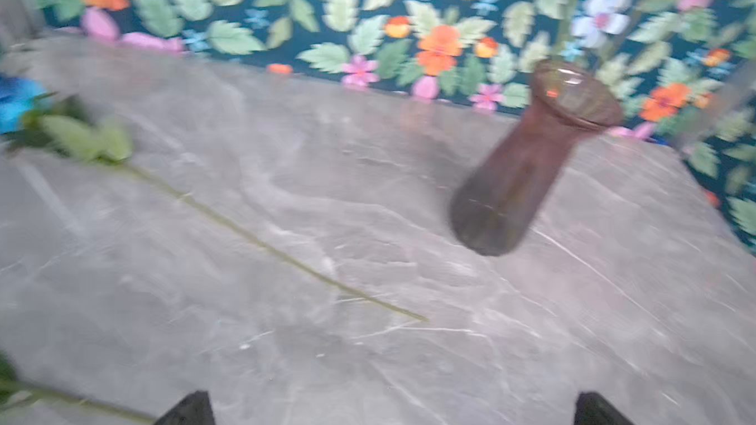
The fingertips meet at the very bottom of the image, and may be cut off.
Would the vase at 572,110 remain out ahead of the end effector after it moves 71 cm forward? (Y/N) N
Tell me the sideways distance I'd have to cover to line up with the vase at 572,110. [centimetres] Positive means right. 16.9
